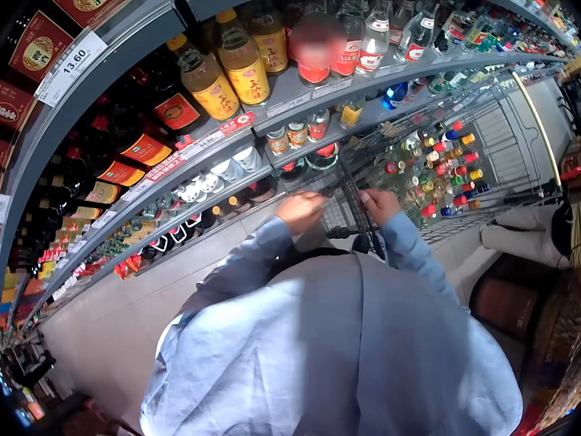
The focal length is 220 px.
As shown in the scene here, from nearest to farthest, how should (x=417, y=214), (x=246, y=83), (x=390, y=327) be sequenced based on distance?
(x=390, y=327), (x=246, y=83), (x=417, y=214)

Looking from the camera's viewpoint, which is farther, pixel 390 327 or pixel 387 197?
pixel 387 197

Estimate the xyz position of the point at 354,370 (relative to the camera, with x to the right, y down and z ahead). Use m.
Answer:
(0.056, 0.135, 0.158)

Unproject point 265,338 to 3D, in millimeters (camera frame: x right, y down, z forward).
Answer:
(-23, 106, 176)

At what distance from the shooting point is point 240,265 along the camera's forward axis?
0.393 m

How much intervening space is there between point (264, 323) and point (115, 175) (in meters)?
0.449

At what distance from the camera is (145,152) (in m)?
0.380

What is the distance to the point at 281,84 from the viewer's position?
453mm

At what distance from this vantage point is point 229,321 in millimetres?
187

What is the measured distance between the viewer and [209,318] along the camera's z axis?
0.188 meters

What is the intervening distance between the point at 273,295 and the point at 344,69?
466 mm

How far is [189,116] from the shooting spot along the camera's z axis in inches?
15.98

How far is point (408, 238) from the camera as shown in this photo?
0.370 meters

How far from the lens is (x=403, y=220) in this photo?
377 mm

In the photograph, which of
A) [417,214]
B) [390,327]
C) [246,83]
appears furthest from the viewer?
[417,214]

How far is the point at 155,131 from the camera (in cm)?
39.6

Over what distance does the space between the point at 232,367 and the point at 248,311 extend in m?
0.057

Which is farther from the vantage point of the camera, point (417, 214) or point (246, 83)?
point (417, 214)

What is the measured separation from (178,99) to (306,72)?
26.3 centimetres

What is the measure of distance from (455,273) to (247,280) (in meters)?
1.533

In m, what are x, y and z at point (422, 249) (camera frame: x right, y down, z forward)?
(0.241, 0.058, 0.357)

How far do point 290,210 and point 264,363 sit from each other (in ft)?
1.003

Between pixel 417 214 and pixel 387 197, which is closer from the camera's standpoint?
pixel 387 197
